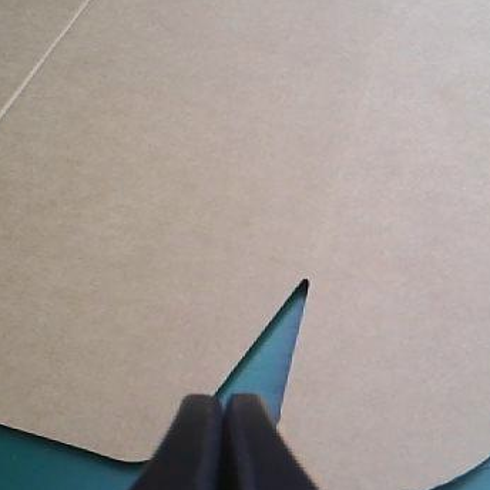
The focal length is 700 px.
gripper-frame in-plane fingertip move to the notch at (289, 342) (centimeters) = right 2.9, then down 5.7
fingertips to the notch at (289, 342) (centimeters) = 16.0
